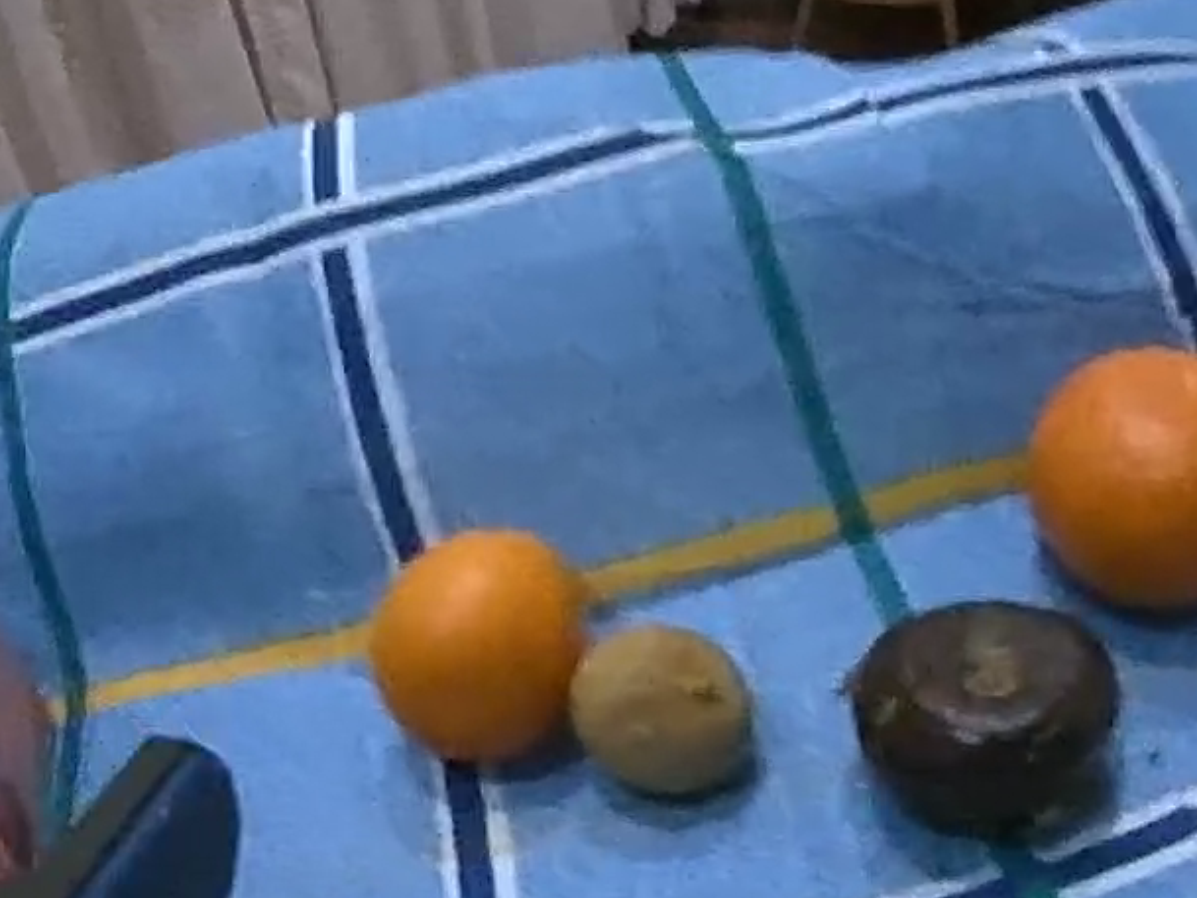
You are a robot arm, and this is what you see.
Would a ruler show the dark brown fruit at pixel 979,706 as wider than 1 in? Reply YES or NO.
YES

How far is the dark brown fruit at pixel 979,706 from where the picture was taken? (Unit: inches) Roughly is fine.
6

